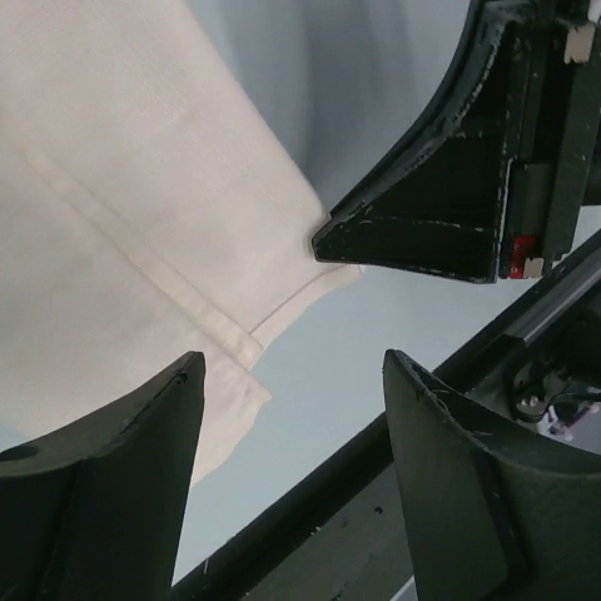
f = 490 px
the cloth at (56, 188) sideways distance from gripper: left: 3 inches
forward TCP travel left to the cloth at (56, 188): 3 inches
